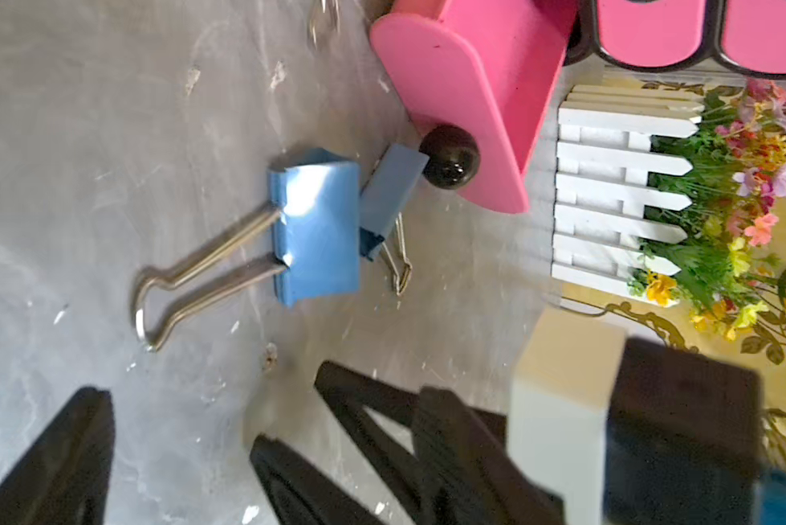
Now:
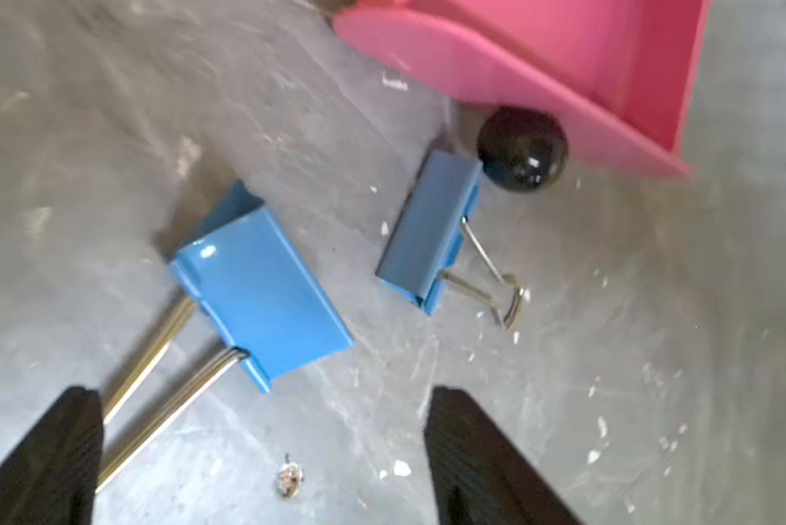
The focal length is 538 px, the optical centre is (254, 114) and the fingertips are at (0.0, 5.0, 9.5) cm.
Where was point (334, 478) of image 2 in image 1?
[291, 368]
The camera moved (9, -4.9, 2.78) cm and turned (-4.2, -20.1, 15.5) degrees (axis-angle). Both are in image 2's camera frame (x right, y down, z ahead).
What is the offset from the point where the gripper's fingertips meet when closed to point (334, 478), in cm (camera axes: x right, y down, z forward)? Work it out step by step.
In image 1: (291, 368)
Lens distortion: small
With the camera's turn undone = (291, 368) rotated by (4.2, 20.1, -15.5) degrees = (557, 300)
Disparity in x = 557 - 334 = 223 px
Pixels from centre = 557 - 254 = 303 px
Depth = (focal length * move right - pixels from centre * move ahead) / disparity = (538 * 9 - 303 * 2.78) / 223 = (4842 - 842.34) / 223 = 3999.66 / 223 = 17.9 cm
Right of the camera ≈ 2.6 cm
Down from the camera ≈ 11.4 cm
From the fingertips = (right, down, depth) - fingertips = (2.6, 11.4, 17.9) - (0.0, 5.0, 9.5) = (2.6, 6.4, 8.4) cm
Between the fingers? no
